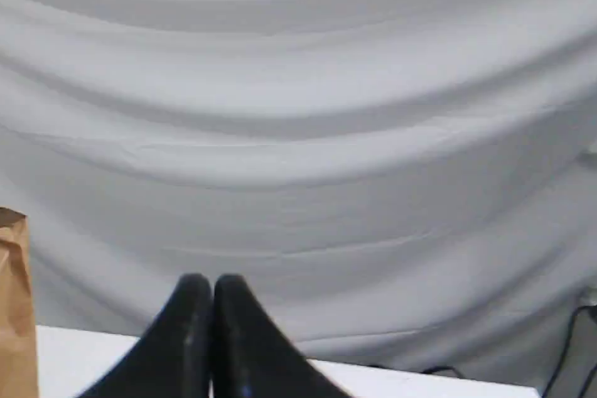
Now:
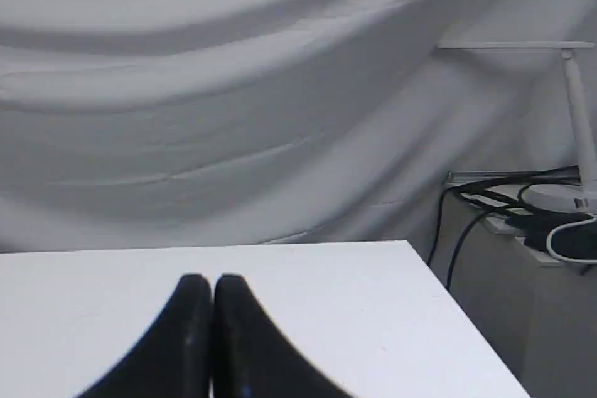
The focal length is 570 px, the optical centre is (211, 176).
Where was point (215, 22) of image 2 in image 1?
[344, 114]
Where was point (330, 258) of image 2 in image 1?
[450, 397]
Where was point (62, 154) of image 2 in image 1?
[182, 222]
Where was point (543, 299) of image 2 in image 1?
out of view
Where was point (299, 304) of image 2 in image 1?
out of view
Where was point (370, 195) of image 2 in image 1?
[494, 300]
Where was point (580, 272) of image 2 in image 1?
out of view
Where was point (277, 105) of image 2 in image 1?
[400, 198]
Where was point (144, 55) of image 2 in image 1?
[270, 139]
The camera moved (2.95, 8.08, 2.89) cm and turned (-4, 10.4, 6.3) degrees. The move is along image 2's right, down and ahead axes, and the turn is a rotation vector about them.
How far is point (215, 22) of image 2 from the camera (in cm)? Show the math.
Match in image 1: (344, 114)
Lens distortion: small
Corrected for the turn = (344, 114) rotated by (4, -10.4, -6.3) degrees = (230, 67)
Disparity in y = 67 - 22 = 45 px
Pixels from centre = 67 - 176 = -109 px
Depth = (focal length * move down - pixels from centre * move ahead) / disparity = (570 * 8.08 - (-109) * 2.89) / 45 = (4605.6 - (-315.01)) / 45 = 4920.61 / 45 = 109.3 cm
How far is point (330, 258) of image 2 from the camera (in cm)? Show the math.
Match in image 1: (450, 397)
Lens distortion: small
Corrected for the turn = (450, 397) rotated by (4, -10.4, -6.3) degrees = (351, 321)
Disparity in y = 321 - 258 = 63 px
Pixels from centre = 321 - 176 = 145 px
Depth = (focal length * move down - pixels from centre * move ahead) / disparity = (570 * 8.08 - 145 * 2.89) / 63 = (4605.6 - 419.05) / 63 = 4186.55 / 63 = 66.5 cm
